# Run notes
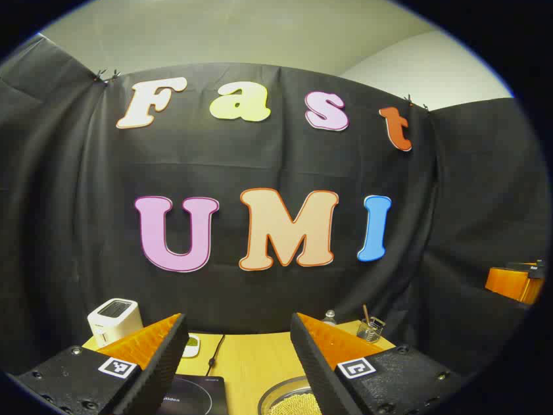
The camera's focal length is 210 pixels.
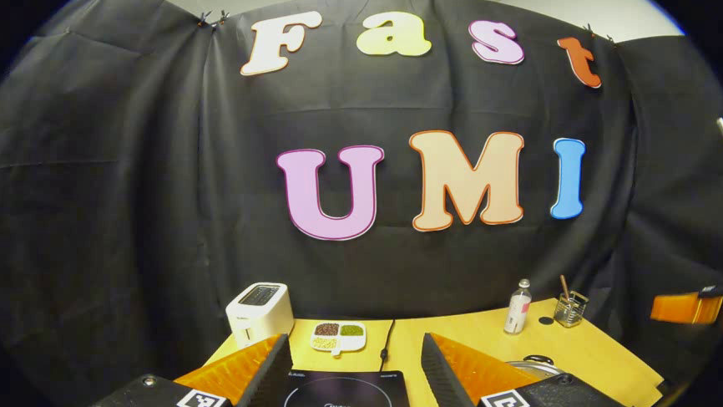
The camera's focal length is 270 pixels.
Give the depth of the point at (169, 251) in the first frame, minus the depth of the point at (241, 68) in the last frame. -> -14.5 centimeters.
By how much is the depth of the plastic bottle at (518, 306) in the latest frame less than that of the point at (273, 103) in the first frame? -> 20.1 centimeters.
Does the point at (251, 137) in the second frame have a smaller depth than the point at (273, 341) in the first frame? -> No.
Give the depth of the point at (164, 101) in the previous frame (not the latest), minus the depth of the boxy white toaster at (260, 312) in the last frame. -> 16.3 centimeters.
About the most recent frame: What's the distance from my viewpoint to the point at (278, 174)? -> 80.1 centimeters.
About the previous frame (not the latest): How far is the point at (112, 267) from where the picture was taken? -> 60.2 centimeters.
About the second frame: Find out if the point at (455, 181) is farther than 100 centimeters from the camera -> No.
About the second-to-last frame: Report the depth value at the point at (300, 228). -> 74.4 centimeters.
